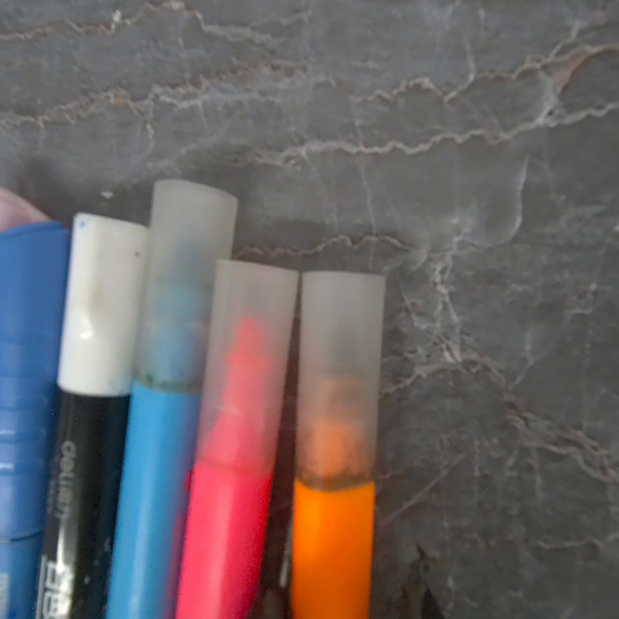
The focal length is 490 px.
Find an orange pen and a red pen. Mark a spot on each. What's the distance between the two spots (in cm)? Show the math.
Orange pen: at (324, 397), depth ≈ 8.9 cm
Red pen: at (252, 292), depth ≈ 8.8 cm
Offset in the image plane ≈ 2.2 cm
Depth offset = 8.9 - 8.8 = 0.1 cm
Distance = √(offset in the image plane² + depth offset²) = √(2.2² + 0.1²) = 2.2 cm
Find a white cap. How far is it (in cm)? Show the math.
Pixel: (109, 256)
Opposite edges: (65, 302), (140, 310)
Size in pixels = √((140 - 65)² + (310 - 302)²) = 75 px
Actual size ≈ 1.4 cm
Depth = focal length · actual size / size in pixels = 490 · 1.4 / 75 = 9.1 cm
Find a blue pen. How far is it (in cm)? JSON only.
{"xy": [17, 263], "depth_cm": 9.0}
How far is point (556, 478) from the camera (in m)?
0.091
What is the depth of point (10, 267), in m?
0.090
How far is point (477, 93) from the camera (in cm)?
9.1
